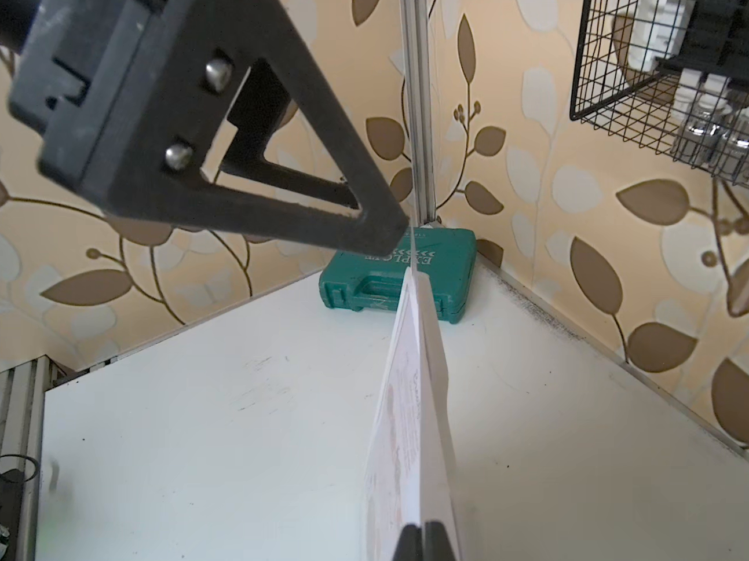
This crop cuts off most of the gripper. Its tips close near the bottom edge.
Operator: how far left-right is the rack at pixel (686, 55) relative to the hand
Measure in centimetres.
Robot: About 15.4 centimetres right, I think.
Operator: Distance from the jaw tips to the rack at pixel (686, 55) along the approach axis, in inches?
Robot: Approximately 8.2 inches.
